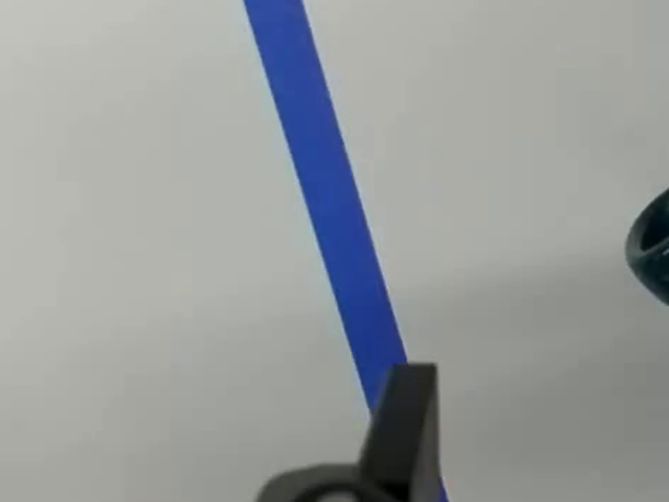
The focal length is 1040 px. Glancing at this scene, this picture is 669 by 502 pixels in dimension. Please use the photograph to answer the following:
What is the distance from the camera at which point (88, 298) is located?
0.49 metres

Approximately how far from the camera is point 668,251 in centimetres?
32.6

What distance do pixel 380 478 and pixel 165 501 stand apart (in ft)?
1.34

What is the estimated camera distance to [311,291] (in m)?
0.46

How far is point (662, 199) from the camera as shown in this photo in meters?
0.37

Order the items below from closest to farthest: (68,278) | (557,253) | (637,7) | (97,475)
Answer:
(637,7)
(557,253)
(68,278)
(97,475)

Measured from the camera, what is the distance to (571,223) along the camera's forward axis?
0.41 meters

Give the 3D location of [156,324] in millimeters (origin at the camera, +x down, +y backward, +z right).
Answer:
(33, -483, -77)

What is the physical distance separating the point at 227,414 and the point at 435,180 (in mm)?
151

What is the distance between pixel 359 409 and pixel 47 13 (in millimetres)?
209

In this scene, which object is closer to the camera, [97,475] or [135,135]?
[135,135]

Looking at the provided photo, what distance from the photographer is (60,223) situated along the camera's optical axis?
0.48 meters

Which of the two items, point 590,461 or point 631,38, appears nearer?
point 631,38

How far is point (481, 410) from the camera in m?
0.45

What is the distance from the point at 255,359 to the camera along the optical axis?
0.48 meters

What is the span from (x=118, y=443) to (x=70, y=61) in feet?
0.58

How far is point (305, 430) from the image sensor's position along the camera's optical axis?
48.0 cm

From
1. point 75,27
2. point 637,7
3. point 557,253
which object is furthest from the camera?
point 75,27

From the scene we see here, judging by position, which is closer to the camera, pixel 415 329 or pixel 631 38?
pixel 631 38

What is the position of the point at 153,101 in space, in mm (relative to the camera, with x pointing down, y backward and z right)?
(-61, -448, -72)

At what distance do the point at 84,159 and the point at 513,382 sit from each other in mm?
205

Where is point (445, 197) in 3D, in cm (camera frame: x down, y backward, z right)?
(-2.2, -42.7, 4.6)

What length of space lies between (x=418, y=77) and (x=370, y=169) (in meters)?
0.04
